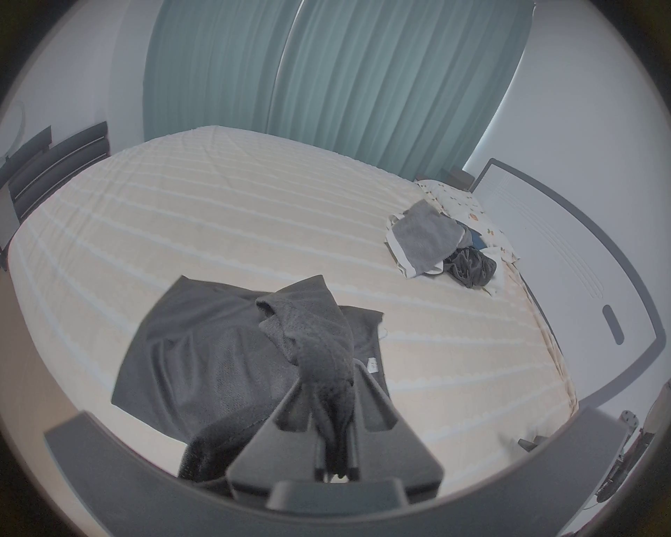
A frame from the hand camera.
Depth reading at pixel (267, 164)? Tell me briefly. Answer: Looks like 60.3 centimetres.
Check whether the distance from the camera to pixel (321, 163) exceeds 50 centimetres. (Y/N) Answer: Y.
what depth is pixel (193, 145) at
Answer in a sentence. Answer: I'd estimate 59.4 centimetres.
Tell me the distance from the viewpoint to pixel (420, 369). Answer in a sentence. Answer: I'd estimate 24.2 centimetres.
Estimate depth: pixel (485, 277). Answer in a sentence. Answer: I'd estimate 40.6 centimetres.
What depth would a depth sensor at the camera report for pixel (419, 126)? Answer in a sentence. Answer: I'd estimate 113.1 centimetres.
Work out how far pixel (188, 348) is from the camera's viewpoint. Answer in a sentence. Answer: That's 16.3 centimetres.
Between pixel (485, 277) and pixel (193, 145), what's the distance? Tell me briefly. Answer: Best guess: 121.6 centimetres.
